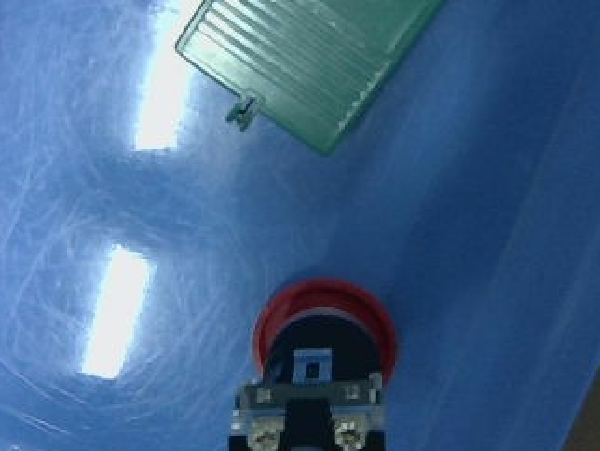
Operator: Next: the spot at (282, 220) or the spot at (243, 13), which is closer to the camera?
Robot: The spot at (243, 13)
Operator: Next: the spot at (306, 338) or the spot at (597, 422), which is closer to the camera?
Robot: The spot at (306, 338)
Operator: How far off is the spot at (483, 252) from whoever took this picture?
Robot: 22.9 cm
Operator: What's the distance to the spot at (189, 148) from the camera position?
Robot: 22.6 cm
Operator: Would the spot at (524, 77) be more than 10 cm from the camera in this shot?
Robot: Yes
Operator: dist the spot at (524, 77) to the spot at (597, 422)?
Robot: 10.1 cm
